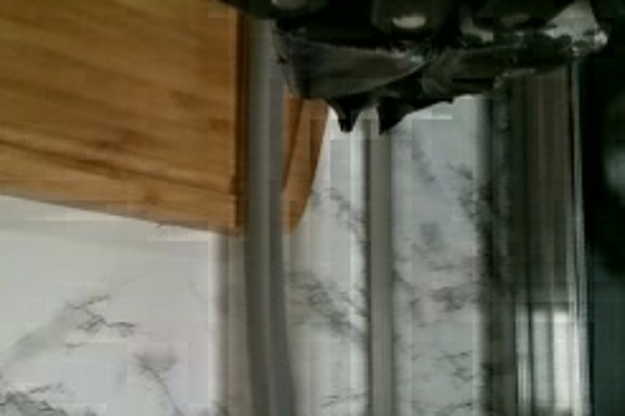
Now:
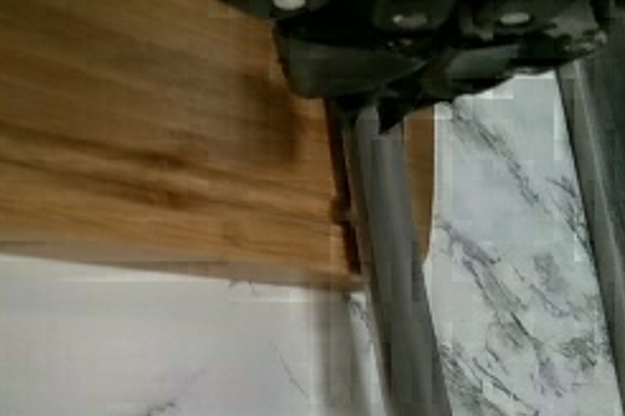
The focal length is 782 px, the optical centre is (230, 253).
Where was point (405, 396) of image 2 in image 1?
[253, 308]
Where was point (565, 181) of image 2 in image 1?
[464, 167]
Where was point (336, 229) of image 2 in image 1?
[231, 197]
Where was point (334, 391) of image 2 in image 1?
[226, 302]
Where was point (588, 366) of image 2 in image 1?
[452, 309]
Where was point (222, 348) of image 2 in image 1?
[146, 266]
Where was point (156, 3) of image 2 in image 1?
[117, 43]
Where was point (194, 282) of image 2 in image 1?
[132, 223]
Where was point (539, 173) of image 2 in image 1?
[441, 160]
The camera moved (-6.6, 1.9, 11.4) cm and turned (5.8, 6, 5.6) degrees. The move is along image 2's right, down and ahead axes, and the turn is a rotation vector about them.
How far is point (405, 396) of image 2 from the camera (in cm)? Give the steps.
In image 1: (253, 308)
Lens distortion: small
Without the rotation = (253, 308) rotated by (-5.8, -6, -5.6) degrees = (180, 390)
Shift in x = 180 - 405 = -225 px
Pixels from centre = 180 - 230 = -50 px
Depth = (focal length * move right - pixels from centre * move ahead) / shift = (782 * (-6.6) - (-50) * 11.4) / (-225) = (-5161.2 - (-570)) / (-225) = -4591.2 / (-225) = 20.4 cm
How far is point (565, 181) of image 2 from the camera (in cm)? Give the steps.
In image 1: (464, 167)
Lens distortion: small
Without the rotation = (464, 167) rotated by (-5.8, -6, -5.6) degrees = (371, 230)
Shift in x = 371 - 565 = -194 px
Pixels from centre = 371 - 230 = 141 px
Depth = (focal length * move right - pixels from centre * move ahead) / shift = (782 * (-6.6) - 141 * 11.4) / (-194) = (-5161.2 - 1607.4) / (-194) = -6768.6 / (-194) = 34.9 cm
